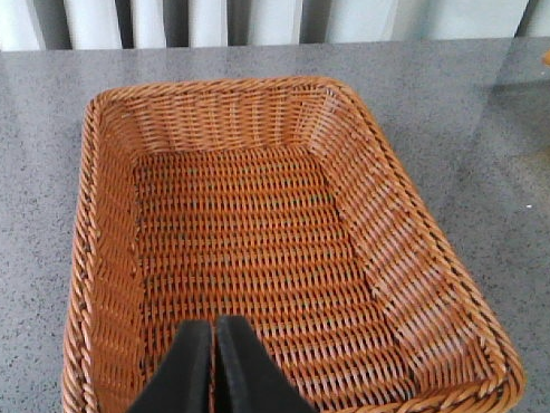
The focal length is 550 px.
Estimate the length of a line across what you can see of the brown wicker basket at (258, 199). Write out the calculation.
Real span ≈ 23.9 cm
Opposite edges: (73, 268), (453, 252)
Span in pixels = √((453 − 73)² + (268 − 252)²) = 380 px
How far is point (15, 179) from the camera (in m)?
0.493
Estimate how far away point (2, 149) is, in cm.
52.5
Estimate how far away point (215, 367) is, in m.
0.106
